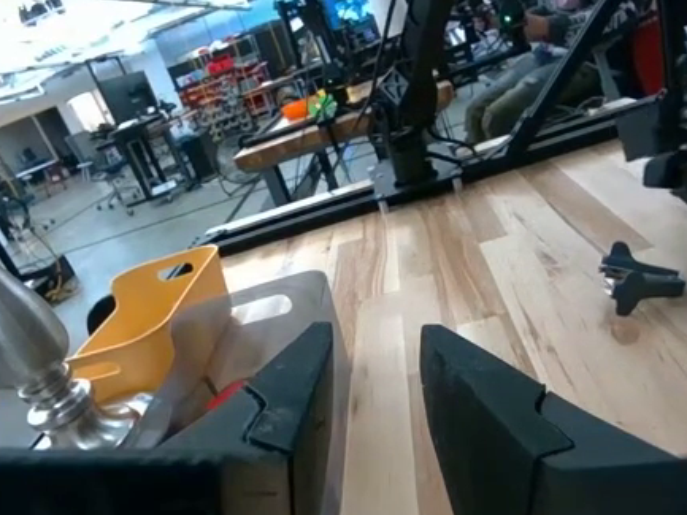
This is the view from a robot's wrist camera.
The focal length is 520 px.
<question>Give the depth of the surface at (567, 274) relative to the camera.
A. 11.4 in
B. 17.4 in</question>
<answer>B.</answer>
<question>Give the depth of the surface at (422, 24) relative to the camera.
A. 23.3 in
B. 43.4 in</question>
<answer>A.</answer>
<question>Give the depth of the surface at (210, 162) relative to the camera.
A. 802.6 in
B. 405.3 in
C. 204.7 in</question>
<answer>C.</answer>
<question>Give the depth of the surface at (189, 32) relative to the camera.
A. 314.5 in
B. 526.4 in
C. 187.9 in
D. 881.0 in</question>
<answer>C.</answer>
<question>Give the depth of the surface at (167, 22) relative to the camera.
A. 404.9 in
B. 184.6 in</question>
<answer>B.</answer>
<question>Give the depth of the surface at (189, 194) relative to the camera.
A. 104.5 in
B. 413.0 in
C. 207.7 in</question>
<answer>C.</answer>
